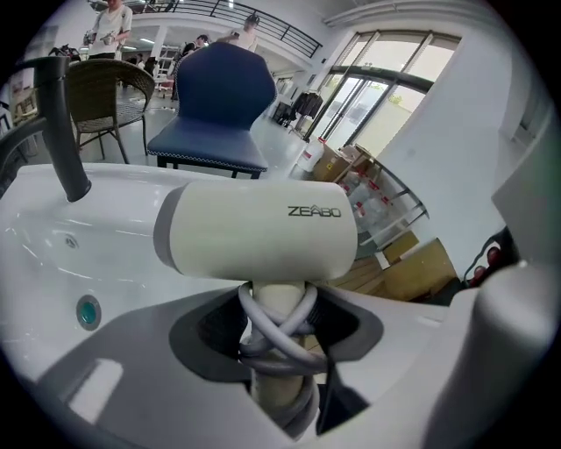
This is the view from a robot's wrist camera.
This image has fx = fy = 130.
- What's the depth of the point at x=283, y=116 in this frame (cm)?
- 385.5 cm
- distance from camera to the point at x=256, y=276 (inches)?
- 3.4 in
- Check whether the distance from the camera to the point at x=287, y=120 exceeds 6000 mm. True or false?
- false
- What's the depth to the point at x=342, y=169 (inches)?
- 66.4 in
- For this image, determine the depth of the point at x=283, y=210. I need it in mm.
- 79 mm
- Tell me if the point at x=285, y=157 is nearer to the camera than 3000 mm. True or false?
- true
